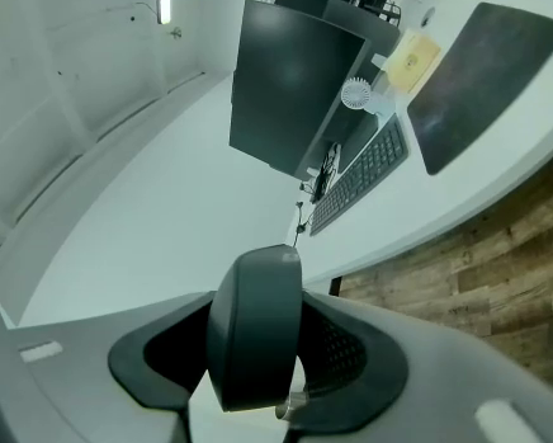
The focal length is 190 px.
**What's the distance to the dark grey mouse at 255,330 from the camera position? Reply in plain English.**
Approximately 7.5 cm.

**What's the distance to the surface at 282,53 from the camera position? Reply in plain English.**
Approximately 36.5 cm.

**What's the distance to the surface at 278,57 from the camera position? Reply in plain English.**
Approximately 37.5 cm.

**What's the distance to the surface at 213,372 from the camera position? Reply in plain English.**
Approximately 7.5 cm.

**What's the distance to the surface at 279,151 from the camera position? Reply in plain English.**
Approximately 64.1 cm.

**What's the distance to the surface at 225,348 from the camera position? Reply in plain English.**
Approximately 7.1 cm.

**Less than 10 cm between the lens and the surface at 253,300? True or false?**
true

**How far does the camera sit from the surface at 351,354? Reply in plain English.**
That's 6.6 cm.

